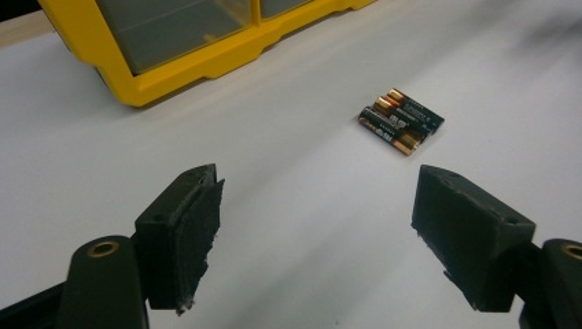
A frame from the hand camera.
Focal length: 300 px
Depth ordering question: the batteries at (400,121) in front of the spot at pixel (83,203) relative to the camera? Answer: no
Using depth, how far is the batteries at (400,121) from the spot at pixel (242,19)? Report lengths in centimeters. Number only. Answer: 16.2
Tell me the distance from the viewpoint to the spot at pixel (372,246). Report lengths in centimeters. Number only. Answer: 18.8
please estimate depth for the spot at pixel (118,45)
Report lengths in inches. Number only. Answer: 7.9
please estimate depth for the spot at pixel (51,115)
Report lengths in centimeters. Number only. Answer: 24.1
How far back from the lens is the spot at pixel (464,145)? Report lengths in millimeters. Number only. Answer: 235
